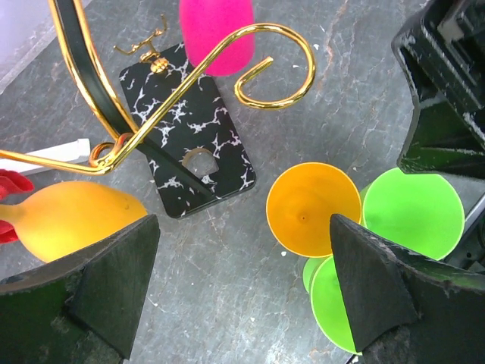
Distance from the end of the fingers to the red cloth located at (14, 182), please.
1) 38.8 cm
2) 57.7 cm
1

